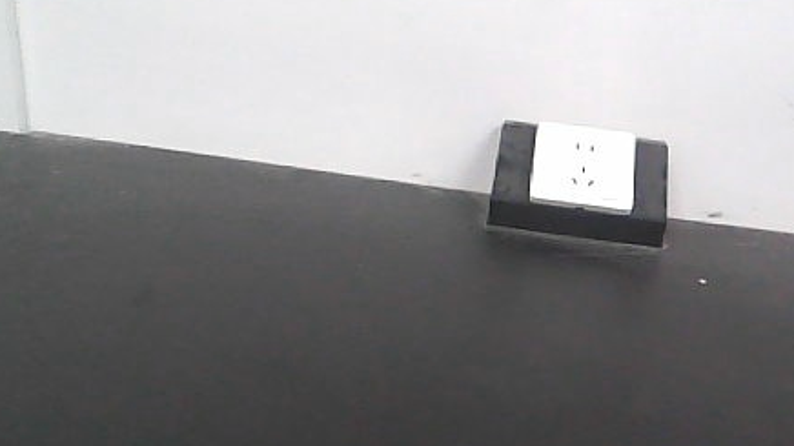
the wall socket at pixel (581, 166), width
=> ~8.9 cm.
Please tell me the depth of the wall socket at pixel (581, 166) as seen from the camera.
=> ~76.7 cm.
